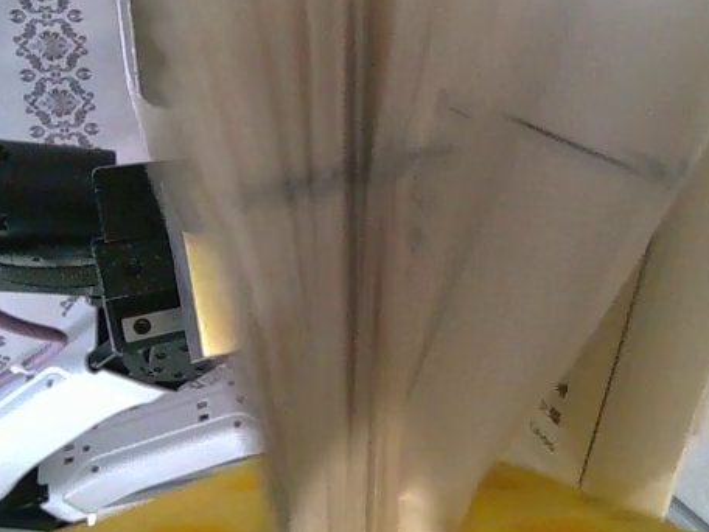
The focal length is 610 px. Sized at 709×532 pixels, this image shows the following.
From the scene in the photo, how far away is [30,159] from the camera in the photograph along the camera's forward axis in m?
0.258

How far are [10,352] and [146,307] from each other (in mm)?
624

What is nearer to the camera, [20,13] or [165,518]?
[165,518]

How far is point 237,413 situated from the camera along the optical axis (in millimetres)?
466

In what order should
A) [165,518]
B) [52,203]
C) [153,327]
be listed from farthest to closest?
1. [52,203]
2. [153,327]
3. [165,518]

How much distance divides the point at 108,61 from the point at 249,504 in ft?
2.296

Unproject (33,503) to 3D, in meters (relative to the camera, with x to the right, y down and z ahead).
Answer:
(-0.231, 0.171, 0.448)

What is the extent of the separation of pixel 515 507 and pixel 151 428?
43.6 cm

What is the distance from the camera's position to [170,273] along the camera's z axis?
211 millimetres

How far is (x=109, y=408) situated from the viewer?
377mm

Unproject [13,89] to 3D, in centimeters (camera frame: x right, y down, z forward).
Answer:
(-36.5, -18.9, 65.4)

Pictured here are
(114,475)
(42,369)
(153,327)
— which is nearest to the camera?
(153,327)

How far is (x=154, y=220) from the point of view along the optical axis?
0.205 m

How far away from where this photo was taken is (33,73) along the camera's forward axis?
65.5 cm

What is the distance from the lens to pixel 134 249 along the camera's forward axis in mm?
206

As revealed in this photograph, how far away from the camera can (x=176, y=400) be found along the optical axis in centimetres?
47.7

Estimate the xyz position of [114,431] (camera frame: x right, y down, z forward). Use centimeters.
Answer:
(-18.0, 12.4, 46.5)

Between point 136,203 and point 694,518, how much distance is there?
28.1cm

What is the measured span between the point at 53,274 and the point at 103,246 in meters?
0.085

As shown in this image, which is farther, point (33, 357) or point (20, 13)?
point (20, 13)

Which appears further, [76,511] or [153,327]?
[76,511]

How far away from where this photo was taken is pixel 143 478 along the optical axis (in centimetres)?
45.0

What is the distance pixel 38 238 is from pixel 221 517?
21.9cm
